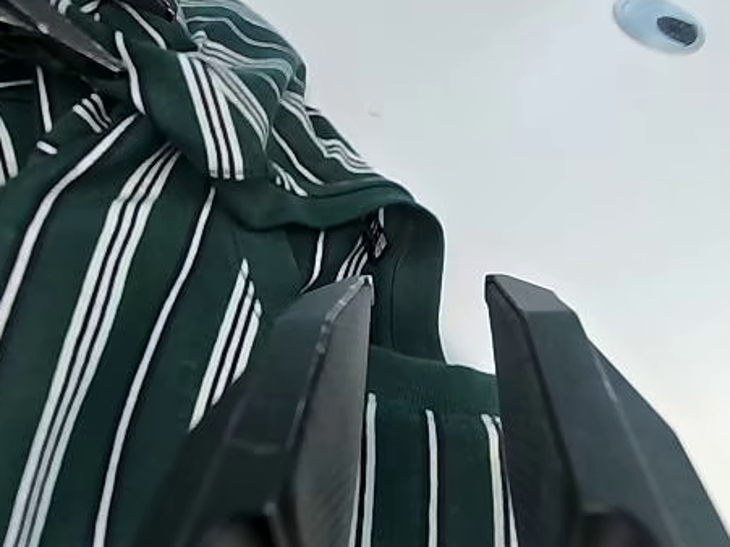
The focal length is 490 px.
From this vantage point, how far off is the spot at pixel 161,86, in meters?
about 0.154 m

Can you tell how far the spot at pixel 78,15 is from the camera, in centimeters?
about 16.4 cm

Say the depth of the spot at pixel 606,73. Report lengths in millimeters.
about 271 mm

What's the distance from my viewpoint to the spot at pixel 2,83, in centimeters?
about 17.3 cm

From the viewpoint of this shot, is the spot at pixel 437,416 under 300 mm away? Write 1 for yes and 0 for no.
1

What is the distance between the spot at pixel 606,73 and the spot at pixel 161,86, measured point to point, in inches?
about 9.3 in

